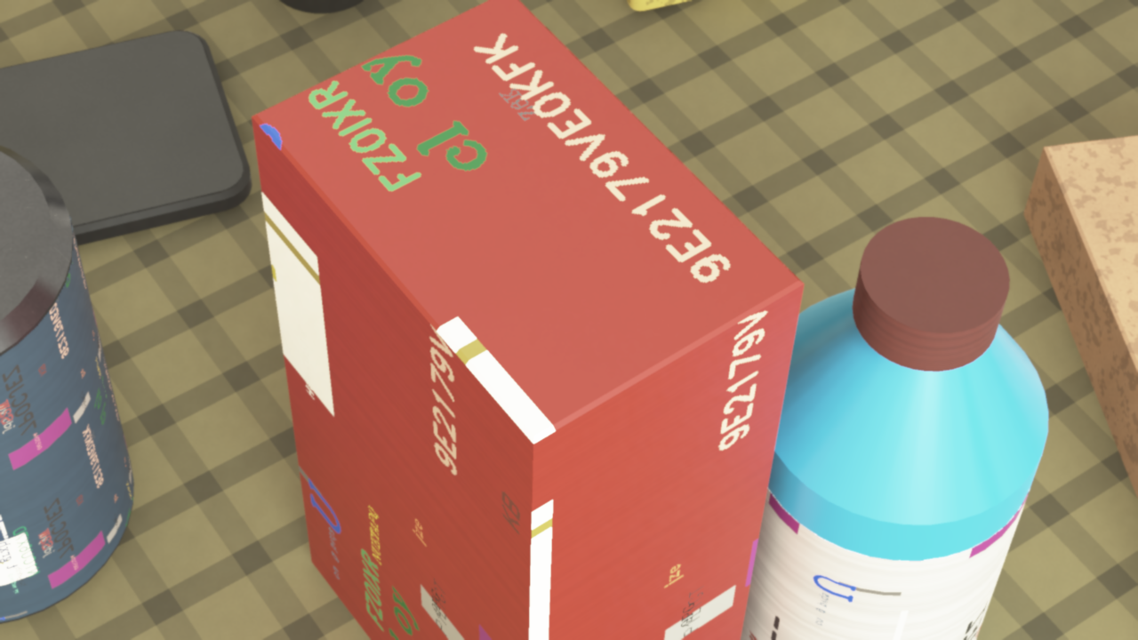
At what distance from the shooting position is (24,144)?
631 millimetres

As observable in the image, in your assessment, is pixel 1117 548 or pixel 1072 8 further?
pixel 1072 8

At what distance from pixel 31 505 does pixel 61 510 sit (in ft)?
0.038

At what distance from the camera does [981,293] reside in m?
0.430

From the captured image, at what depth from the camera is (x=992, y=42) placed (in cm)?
67.8

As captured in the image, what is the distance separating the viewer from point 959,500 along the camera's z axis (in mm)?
449

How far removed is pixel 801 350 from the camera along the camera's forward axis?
1.510ft

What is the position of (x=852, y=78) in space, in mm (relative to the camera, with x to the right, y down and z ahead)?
(88, -75, 667)

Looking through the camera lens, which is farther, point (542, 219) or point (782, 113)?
point (782, 113)

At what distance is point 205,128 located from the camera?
0.637 metres

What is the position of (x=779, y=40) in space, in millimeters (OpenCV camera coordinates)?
(66, -88, 677)

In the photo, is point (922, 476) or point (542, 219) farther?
point (922, 476)

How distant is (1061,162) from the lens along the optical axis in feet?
1.990

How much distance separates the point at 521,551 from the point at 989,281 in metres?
0.109

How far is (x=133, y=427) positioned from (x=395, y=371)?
0.180m

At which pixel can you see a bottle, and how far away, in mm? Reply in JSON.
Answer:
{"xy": [899, 449], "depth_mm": 444}

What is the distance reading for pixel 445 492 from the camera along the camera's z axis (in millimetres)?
433

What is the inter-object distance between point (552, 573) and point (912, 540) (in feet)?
0.275
